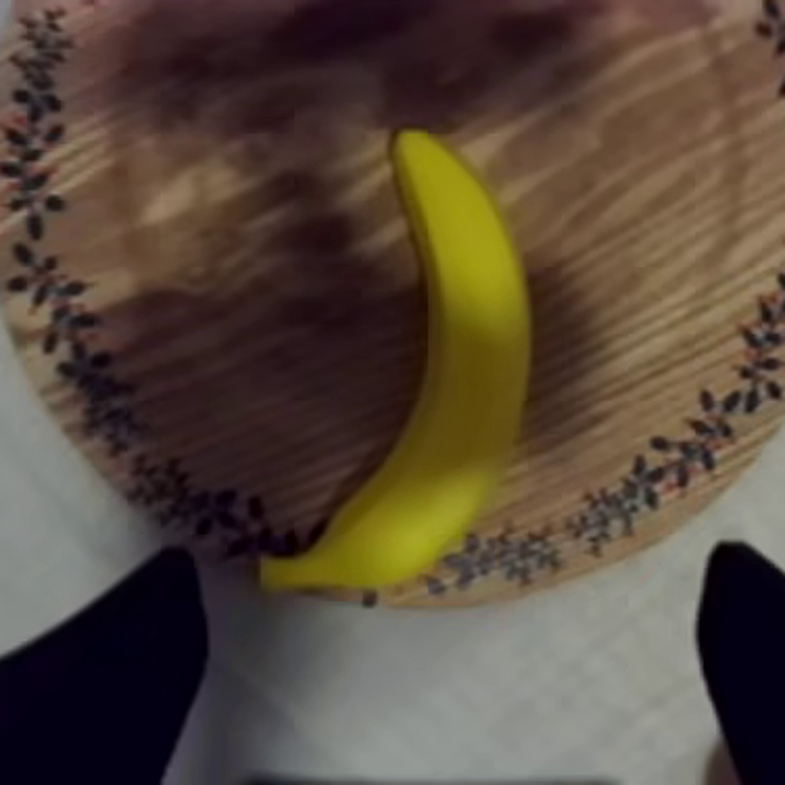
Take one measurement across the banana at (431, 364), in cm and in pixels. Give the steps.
Actual size: about 12.4 cm
Endpoints: (362, 588), (486, 189)
Size in the image = sqrt((486 - 362)^2 + (588 - 189)^2) = 418 px
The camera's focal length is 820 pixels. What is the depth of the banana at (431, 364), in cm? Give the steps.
Distance = focal length * actual size / size in the image = 820 * 12.4 / 418 = 24.3 cm
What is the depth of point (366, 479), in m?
0.26
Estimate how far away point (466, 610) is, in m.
0.28
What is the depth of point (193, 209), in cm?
23.9
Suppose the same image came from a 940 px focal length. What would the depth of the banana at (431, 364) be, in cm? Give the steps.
Distance = focal length * actual size / size in the image = 940 * 12.4 / 418 = 27.9 cm
